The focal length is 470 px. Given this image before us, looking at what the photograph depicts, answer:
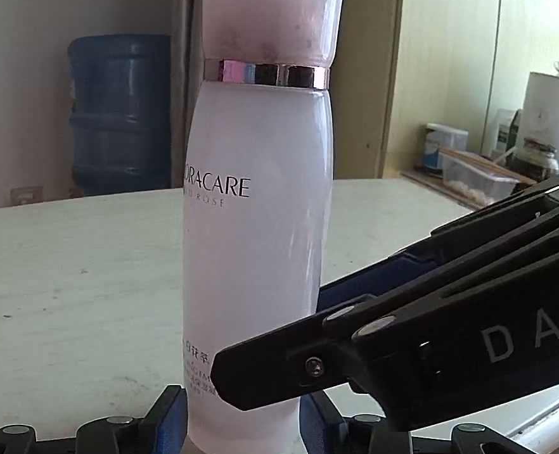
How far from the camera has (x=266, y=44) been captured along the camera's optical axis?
11.7cm

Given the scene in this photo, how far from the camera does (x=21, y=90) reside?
105.4cm

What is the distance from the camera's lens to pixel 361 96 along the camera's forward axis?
1.109 metres

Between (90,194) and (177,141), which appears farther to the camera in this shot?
(90,194)

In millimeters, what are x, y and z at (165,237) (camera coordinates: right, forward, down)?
(-86, 355, 7)

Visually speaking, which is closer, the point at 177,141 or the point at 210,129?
the point at 210,129

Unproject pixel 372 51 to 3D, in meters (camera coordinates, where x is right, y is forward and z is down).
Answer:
(0.218, 1.047, -0.412)

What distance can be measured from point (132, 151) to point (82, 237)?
2.374ft

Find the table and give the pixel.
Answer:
[14,308]

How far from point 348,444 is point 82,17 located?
4.008ft

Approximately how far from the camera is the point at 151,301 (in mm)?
264

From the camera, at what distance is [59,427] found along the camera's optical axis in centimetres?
16.3

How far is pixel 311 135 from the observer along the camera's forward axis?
0.420 feet

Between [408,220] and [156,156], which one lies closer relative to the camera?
[408,220]

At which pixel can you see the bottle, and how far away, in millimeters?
(258, 258), 130 millimeters

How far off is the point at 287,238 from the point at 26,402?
137 mm

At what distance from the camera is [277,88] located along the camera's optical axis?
121 mm

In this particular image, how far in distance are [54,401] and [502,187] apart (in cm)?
87.4

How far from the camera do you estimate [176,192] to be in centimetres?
46.5
